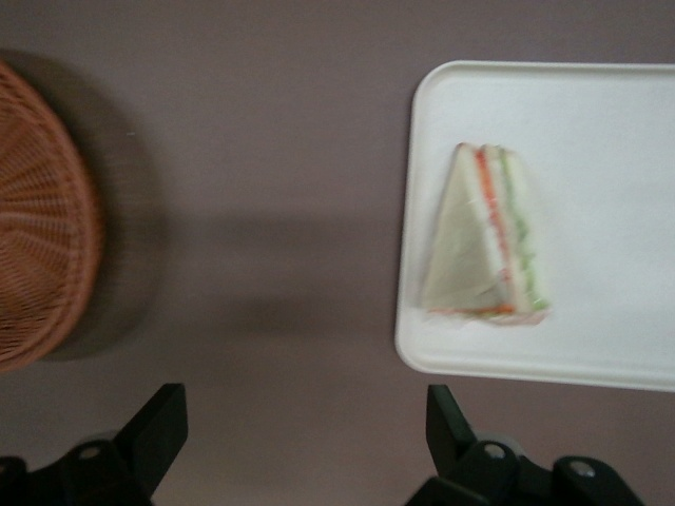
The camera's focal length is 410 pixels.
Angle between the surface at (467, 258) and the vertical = 89 deg
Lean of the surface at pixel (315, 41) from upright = 90 deg
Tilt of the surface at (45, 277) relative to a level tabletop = 8 deg
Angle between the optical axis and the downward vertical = 13 deg
